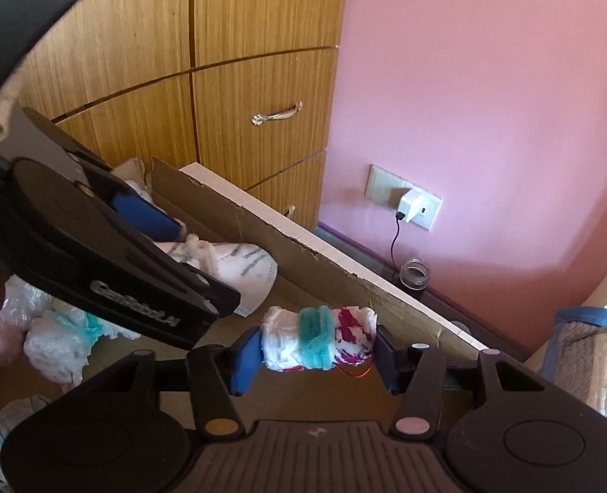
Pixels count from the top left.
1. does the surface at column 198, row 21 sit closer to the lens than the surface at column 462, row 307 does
yes
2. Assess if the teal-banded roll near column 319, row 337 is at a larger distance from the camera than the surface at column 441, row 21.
no
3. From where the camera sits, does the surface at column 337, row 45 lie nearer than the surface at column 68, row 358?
no
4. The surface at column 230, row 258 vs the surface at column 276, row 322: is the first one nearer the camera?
no
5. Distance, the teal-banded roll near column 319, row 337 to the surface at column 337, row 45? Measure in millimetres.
580 mm
